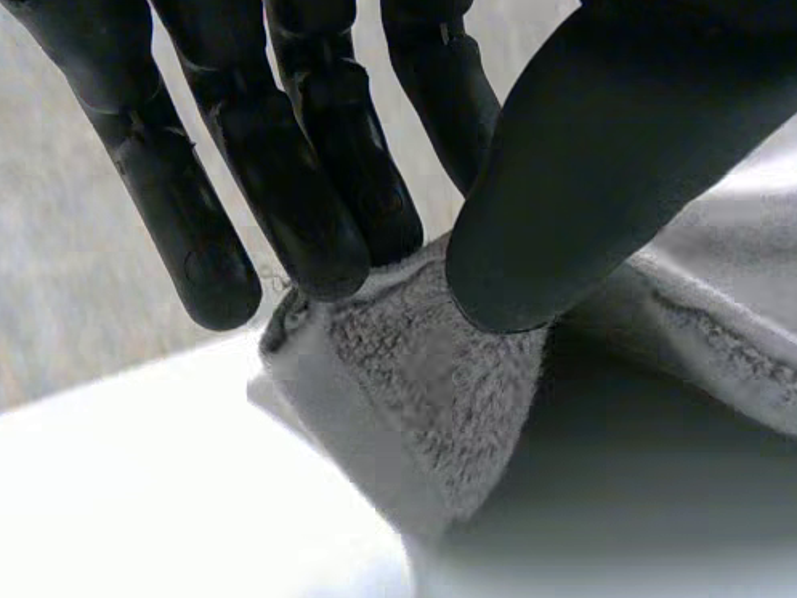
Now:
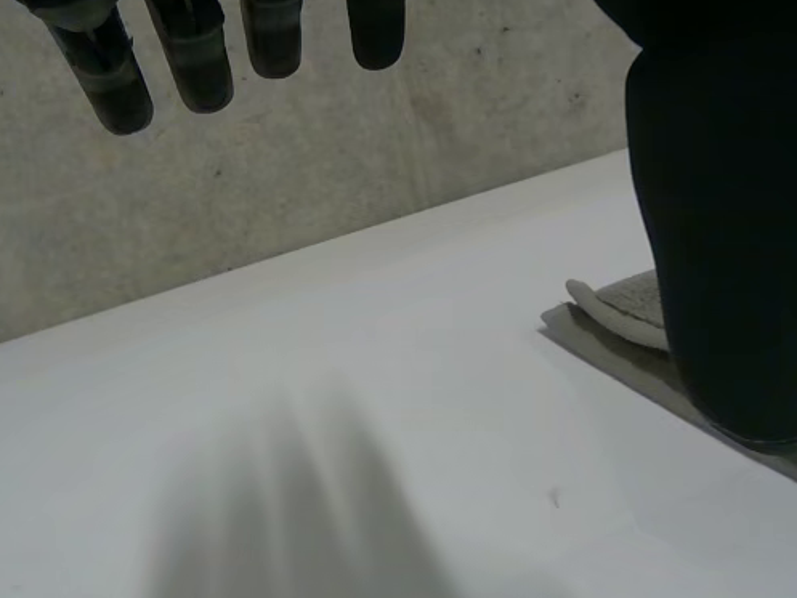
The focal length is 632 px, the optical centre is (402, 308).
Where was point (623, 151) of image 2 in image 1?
hidden
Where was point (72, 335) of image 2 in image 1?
[113, 395]
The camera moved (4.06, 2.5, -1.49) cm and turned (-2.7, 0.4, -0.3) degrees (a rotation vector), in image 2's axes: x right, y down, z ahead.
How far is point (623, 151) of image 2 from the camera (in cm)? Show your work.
Same point in image 1: hidden, so can't triangulate
Estimated depth ~ 76.7 cm
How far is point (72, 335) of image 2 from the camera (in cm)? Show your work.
Same point in image 1: (113, 395)
Lens distortion: small
Corrected for the turn = (113, 395) rotated by (2.7, -0.4, 0.3) degrees = (109, 364)
Parallax in x = 109 - 72 = 37 px
Pixels from centre = 109 - 402 = -293 px
Depth = (focal length * move right - pixels from centre * move ahead) / parallax = (632 * 4.06 - (-293) * (-1.49)) / 37 = (2565.92 - 436.57) / 37 = 2129.35 / 37 = 57.5 cm
